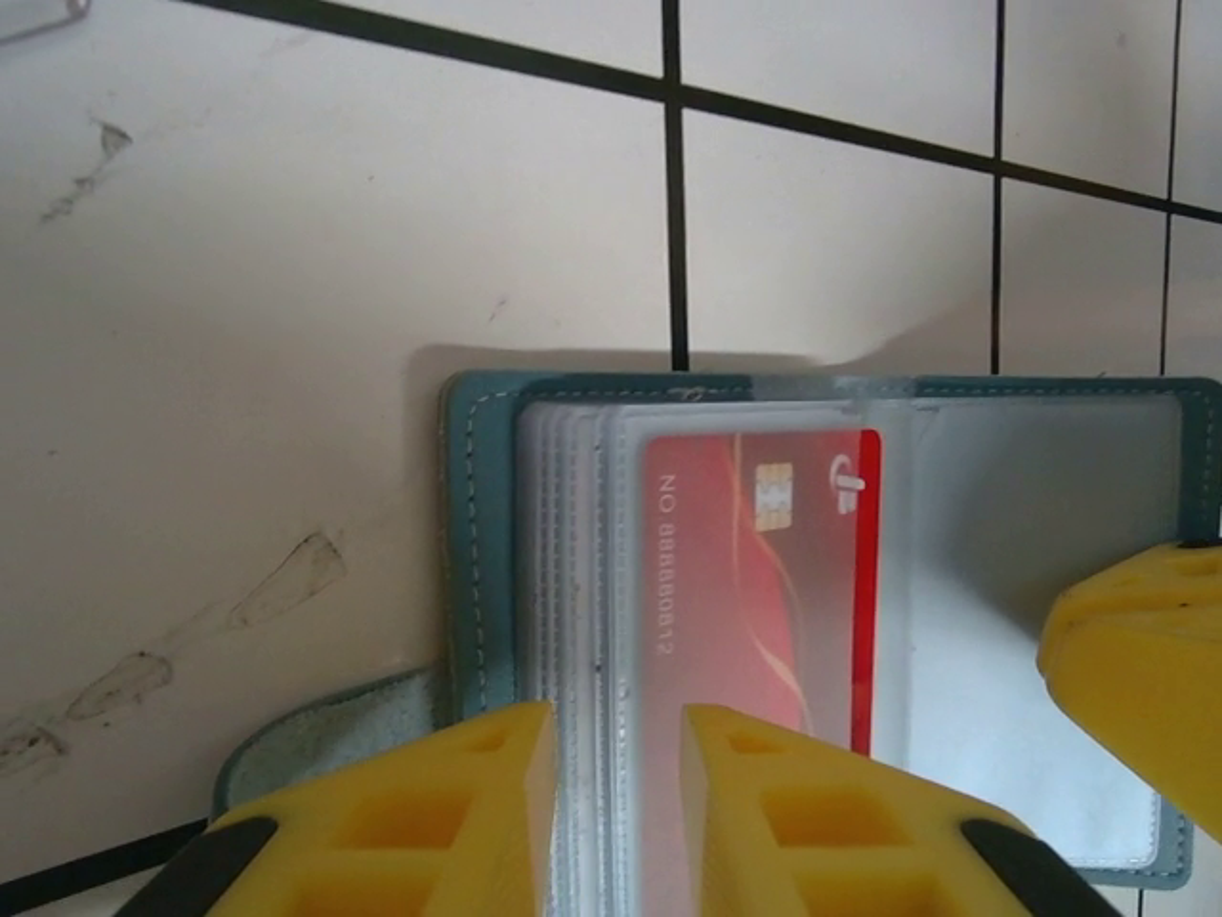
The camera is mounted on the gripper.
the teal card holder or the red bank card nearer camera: teal card holder
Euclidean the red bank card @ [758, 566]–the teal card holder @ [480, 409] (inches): 2
